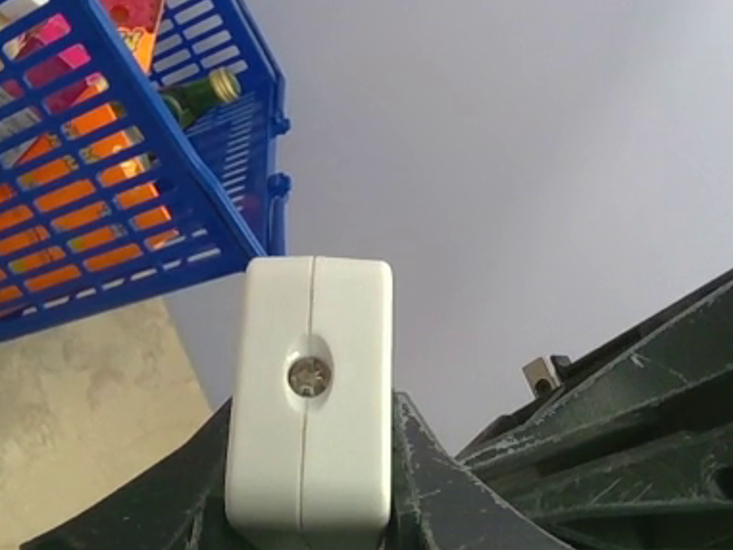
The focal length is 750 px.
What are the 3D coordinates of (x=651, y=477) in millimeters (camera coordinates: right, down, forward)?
(67, 48, 176)

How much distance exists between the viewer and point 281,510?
8.8cm

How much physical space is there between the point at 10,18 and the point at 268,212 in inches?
7.88

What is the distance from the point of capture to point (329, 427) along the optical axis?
3.51 inches

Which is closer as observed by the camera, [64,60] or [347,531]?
[347,531]

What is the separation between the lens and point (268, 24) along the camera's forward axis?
78.4cm

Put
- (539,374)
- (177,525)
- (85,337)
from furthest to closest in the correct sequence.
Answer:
(85,337) → (539,374) → (177,525)

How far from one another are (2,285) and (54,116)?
0.414ft

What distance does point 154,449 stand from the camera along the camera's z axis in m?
0.647

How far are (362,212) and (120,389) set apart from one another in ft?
0.992

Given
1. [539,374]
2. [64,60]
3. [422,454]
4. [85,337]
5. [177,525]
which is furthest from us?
[85,337]

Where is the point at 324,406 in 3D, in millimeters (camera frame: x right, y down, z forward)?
(-5, 16, 90)

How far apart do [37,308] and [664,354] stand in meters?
0.405

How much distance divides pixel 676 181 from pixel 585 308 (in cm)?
15.4

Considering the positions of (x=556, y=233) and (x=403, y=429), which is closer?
(x=403, y=429)

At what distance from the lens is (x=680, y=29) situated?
0.729 meters

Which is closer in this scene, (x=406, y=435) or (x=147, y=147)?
(x=406, y=435)

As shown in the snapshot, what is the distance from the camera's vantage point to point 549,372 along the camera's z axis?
243 mm

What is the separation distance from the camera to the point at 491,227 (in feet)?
2.526

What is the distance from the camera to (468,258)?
0.775 m

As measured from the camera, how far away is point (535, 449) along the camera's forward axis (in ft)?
0.592

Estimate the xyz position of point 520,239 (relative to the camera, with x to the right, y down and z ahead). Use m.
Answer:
(0.157, -0.036, 0.767)
